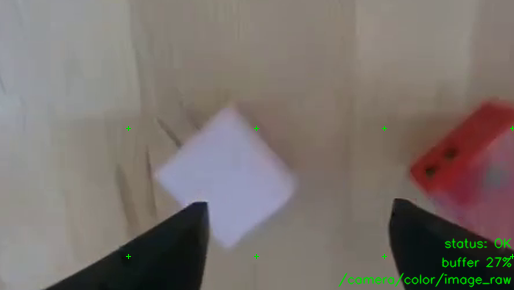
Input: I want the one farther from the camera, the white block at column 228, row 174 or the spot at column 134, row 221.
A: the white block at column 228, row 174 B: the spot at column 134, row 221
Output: B
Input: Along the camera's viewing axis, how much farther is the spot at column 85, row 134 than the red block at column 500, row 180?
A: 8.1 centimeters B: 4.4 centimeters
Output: B
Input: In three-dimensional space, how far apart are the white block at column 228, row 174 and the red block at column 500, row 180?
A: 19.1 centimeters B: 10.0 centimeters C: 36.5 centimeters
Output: B
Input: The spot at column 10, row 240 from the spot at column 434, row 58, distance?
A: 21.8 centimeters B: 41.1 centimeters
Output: A
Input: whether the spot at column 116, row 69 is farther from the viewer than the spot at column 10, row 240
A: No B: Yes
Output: A
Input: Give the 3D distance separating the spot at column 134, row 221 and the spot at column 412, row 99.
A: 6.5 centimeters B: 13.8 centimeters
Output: B
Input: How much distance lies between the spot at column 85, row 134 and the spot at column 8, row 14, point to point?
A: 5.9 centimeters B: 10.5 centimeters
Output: A
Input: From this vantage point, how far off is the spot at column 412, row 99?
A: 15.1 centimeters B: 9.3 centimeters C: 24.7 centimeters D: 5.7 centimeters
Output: A
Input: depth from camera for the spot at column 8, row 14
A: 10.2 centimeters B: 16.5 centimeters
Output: B
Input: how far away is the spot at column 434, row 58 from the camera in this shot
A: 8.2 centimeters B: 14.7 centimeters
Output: B
